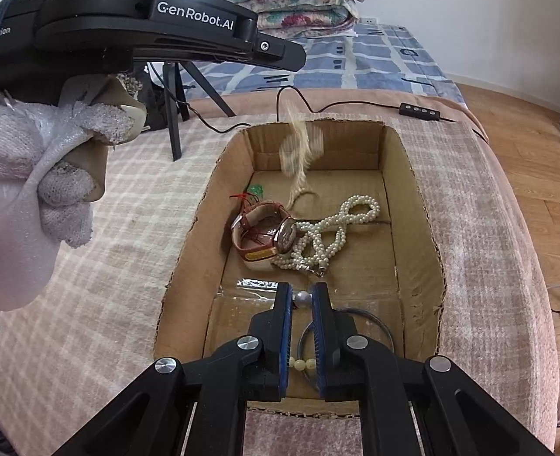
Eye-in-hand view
The distance from the camera to pixel (313, 187) is 29.1 cm.
The 3D distance between pixel (369, 334) and pixel (251, 47) comes to 19.5 cm.
When pixel (413, 252) and pixel (488, 77) are compared by distance to the camera, the closer is pixel (413, 252).
Relative to the camera, pixel (470, 126) sits at a depth of 34.4 cm.
The distance between the camera and pixel (422, 316) comes out to 15.9 cm.
The estimated depth of pixel (369, 334) from the camera is 18.1 cm.
Looking through the camera, pixel (251, 47) is about 9.5 cm away.
